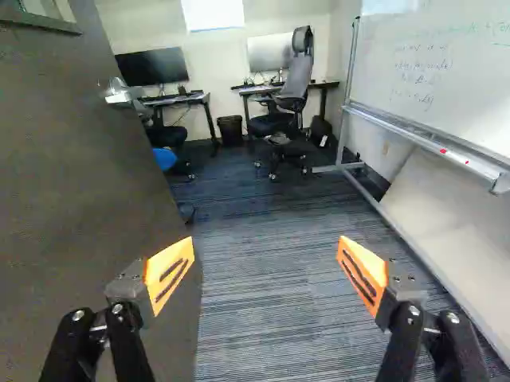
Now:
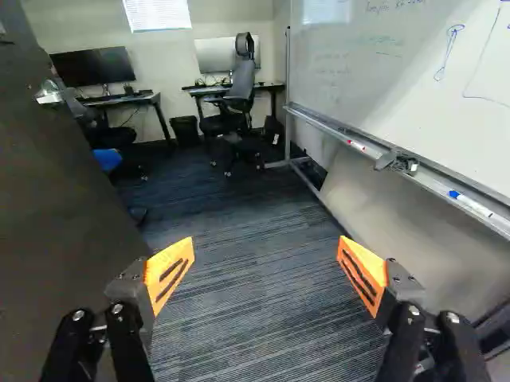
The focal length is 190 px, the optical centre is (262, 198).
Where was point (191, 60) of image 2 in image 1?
[242, 59]
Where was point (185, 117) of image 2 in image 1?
[231, 116]
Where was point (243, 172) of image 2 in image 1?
[289, 175]
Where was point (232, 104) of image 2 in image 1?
[283, 104]
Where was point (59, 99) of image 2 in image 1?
[127, 98]
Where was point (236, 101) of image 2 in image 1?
[288, 100]
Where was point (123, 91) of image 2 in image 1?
[176, 91]
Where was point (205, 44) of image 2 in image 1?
[258, 41]
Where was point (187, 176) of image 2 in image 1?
[231, 176]
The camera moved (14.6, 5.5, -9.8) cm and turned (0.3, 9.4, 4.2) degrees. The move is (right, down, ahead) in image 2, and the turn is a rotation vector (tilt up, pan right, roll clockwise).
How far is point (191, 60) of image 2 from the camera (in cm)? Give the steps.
In image 1: (242, 59)
Lens distortion: small
Corrected for the turn = (242, 59) rotated by (-0.3, -9.4, -4.2) degrees = (199, 59)
Disparity in x = 199 - 191 = 8 px, too small to triangulate
Estimated depth: about 251.1 cm
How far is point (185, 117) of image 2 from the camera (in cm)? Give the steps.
In image 1: (231, 116)
Lens distortion: small
Corrected for the turn = (231, 116) rotated by (-0.3, -9.4, -4.2) degrees = (192, 117)
Disparity in x = 192 - 185 = 7 px, too small to triangulate
Estimated depth: about 279.0 cm
